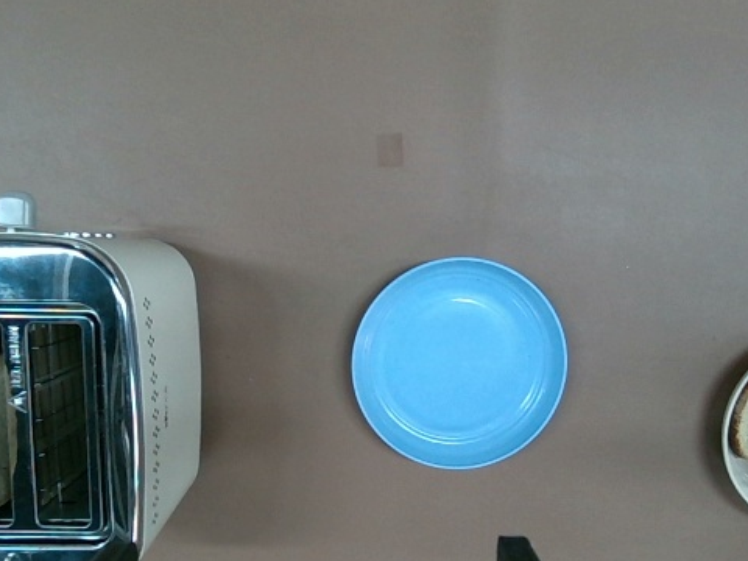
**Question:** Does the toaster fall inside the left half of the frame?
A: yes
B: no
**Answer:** A

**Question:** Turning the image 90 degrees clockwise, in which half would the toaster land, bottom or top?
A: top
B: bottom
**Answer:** A

